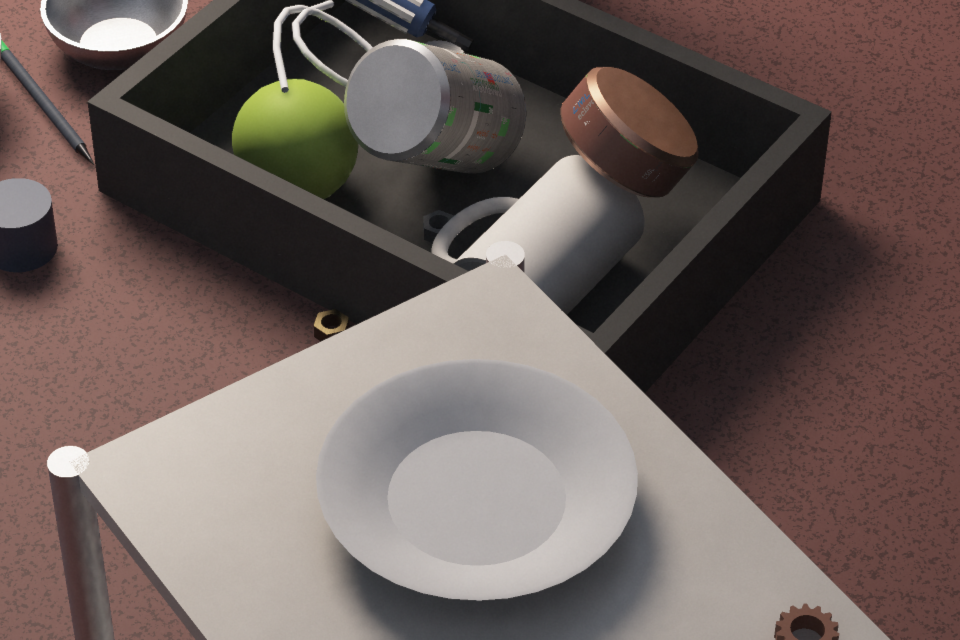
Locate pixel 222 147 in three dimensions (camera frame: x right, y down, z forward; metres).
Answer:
(-0.167, -0.112, 1.779)

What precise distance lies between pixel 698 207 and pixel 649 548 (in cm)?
51.5

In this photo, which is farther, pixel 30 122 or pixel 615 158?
pixel 30 122

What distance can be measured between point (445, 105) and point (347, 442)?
413 mm

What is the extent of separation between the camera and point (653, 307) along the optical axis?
1.583m

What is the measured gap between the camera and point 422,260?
5.256ft

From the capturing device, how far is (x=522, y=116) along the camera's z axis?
1.737 meters

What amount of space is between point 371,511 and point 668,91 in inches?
22.35

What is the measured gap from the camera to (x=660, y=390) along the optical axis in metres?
1.633

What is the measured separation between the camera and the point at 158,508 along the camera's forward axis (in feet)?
4.190

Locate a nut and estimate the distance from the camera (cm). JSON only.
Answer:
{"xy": [328, 321], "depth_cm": 166.6}

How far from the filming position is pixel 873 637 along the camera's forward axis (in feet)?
4.023

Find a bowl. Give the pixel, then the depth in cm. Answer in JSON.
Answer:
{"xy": [111, 28], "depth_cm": 186.2}

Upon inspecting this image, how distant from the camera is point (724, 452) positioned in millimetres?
1598

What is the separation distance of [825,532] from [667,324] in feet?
0.515

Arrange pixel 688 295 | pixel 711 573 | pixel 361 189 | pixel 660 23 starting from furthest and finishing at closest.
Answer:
pixel 660 23 > pixel 361 189 > pixel 688 295 > pixel 711 573

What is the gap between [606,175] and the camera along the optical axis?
5.392 ft

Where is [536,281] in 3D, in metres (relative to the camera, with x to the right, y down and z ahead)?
(0.033, -0.023, 1.606)

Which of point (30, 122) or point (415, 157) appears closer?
point (415, 157)
